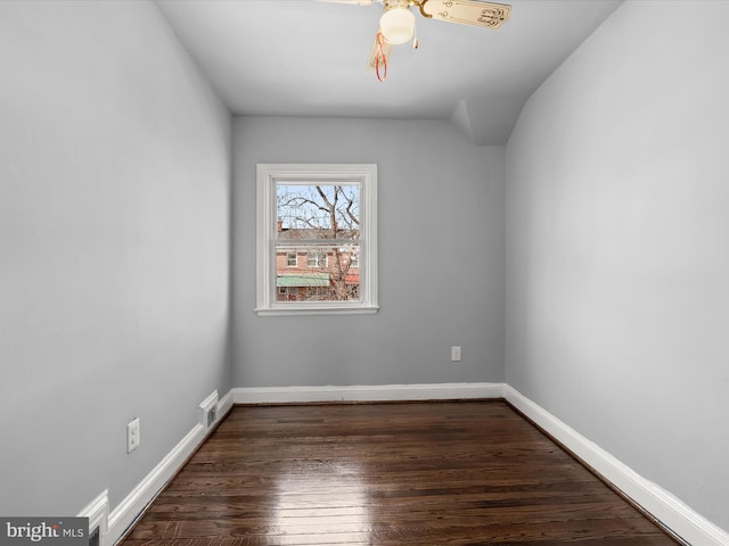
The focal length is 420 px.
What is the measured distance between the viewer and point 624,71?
2.10 m

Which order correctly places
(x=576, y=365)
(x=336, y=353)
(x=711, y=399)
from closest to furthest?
(x=711, y=399)
(x=576, y=365)
(x=336, y=353)

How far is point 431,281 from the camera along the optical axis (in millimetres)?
3596

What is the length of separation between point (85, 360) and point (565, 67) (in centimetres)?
301

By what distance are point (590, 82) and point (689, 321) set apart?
145cm

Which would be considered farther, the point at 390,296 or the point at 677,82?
the point at 390,296

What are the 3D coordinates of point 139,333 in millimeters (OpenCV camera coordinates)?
(-1013, 274, 1888)

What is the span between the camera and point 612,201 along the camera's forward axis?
220 centimetres

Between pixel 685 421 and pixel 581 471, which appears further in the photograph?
pixel 581 471

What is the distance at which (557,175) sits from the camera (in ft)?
9.01

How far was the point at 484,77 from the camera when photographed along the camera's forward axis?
9.50 ft

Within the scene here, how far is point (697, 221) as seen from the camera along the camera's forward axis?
65.6 inches

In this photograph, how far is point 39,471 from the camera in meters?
1.29

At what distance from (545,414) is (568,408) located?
307 mm

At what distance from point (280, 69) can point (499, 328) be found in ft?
8.67

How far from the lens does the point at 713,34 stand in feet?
5.27

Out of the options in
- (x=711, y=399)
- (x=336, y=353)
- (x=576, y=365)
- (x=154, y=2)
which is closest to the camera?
(x=711, y=399)

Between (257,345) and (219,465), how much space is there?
1.23m

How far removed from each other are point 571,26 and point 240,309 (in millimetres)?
2972

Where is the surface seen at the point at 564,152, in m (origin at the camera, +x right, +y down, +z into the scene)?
(1.27, -0.76, 2.66)

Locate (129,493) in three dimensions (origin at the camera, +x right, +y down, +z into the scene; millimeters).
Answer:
(-1021, 957, 1820)

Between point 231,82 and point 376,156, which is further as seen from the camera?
point 376,156

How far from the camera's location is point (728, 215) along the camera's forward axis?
1541mm
